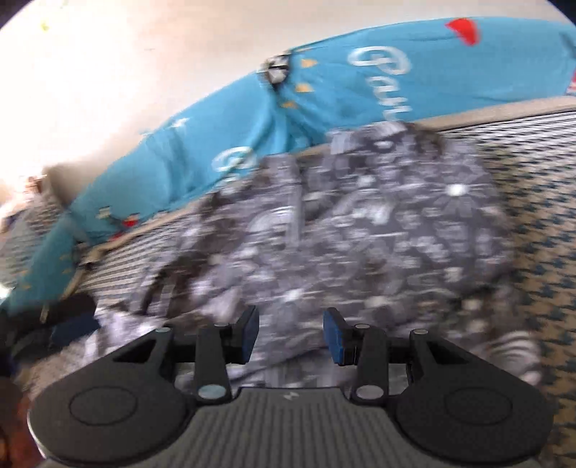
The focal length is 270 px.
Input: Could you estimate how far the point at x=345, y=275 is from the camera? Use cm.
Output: About 20.2cm from the camera.
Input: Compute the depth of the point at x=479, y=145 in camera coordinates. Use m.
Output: I'd estimate 0.248m.
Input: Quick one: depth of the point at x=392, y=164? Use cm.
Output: Close to 27.0cm.
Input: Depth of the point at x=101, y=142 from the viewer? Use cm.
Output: It's roughly 54.1cm from the lens.
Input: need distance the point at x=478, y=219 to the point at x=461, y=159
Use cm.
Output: Somewhere around 7.9cm.
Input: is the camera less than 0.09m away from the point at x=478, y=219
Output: no
